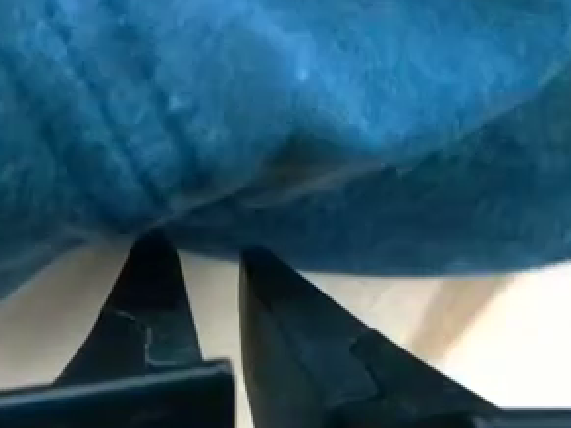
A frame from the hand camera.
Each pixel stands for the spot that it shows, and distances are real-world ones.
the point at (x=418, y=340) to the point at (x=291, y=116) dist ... 3.1 inches
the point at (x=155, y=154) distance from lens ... 3.9 inches
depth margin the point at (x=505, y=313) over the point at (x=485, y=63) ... 1.9 inches
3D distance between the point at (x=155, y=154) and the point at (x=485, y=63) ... 2.5 inches
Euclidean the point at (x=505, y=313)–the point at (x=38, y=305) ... 4.5 inches
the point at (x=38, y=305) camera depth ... 4.6 inches
